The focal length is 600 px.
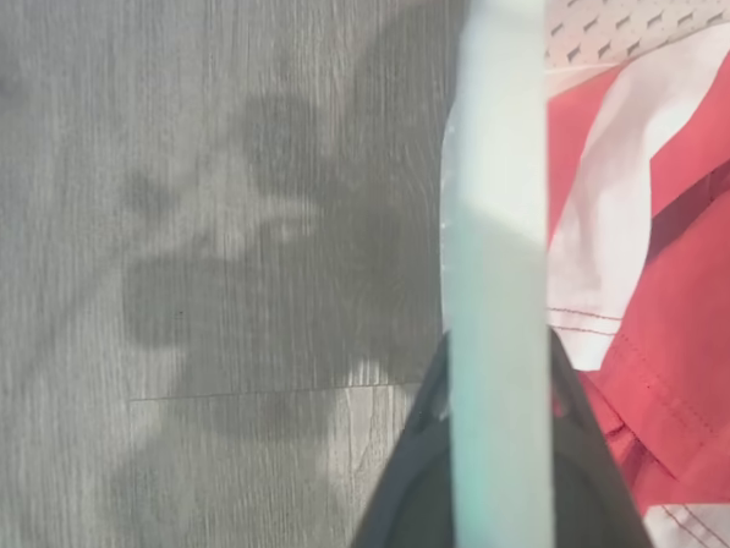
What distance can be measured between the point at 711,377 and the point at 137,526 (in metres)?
0.307

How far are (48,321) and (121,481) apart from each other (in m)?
0.090

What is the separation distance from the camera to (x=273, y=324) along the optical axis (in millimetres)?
353

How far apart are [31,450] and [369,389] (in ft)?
0.556

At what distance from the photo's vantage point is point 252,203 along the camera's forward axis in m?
0.351

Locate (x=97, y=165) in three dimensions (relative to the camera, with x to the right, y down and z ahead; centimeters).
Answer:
(-13.4, -5.6, 34.8)

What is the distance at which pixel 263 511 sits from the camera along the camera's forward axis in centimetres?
35.5

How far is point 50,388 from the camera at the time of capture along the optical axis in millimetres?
349

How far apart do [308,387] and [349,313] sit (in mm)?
46

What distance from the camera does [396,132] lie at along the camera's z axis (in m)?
0.353

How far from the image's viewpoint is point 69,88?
34.6 cm

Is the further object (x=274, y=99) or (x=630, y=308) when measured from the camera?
(x=274, y=99)

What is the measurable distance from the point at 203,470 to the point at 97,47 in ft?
0.748

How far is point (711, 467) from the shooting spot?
164mm

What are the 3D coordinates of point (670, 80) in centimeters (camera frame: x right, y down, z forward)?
(9.5, -6.2, 17.4)

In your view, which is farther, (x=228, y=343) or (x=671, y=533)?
(x=228, y=343)

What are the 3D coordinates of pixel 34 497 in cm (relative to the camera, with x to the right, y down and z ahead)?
(-16.3, 11.3, 35.0)

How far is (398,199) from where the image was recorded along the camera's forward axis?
35.4 centimetres

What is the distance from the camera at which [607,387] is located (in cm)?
17.3

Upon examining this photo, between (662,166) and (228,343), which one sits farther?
(228,343)

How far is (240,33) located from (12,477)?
25.6 centimetres
